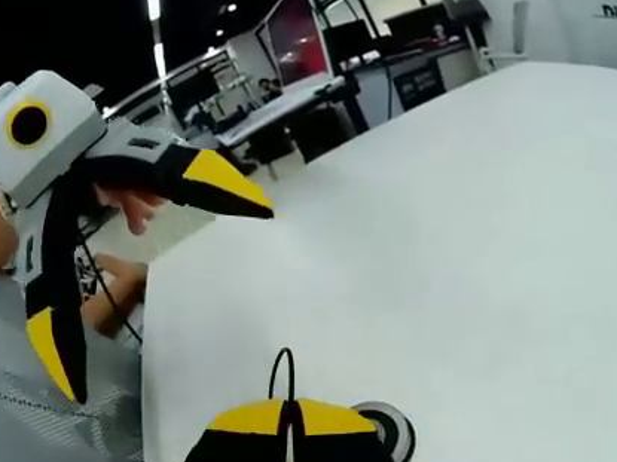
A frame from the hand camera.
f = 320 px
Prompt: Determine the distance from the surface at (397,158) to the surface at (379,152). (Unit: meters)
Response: Somewhere around 0.05 meters.

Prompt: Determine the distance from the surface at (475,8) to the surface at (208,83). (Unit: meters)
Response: Somewhere around 2.32 meters.

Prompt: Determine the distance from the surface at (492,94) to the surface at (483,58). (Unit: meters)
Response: Somewhere around 1.56 meters.

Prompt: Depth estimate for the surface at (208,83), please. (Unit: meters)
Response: Depth: 2.62 meters.

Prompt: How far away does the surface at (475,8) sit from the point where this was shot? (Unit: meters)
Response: I'd say 1.43 meters.

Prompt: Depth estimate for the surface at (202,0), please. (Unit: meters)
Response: The camera is 2.86 meters from the surface at (202,0).

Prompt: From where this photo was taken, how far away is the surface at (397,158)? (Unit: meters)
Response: Roughly 0.42 meters from the viewpoint.

